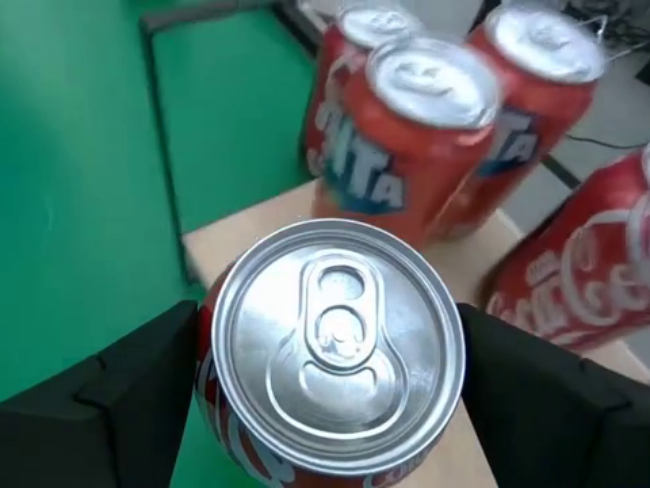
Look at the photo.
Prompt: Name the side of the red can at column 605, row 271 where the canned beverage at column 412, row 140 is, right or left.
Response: left

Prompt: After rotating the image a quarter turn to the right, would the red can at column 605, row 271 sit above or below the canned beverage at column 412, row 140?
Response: below

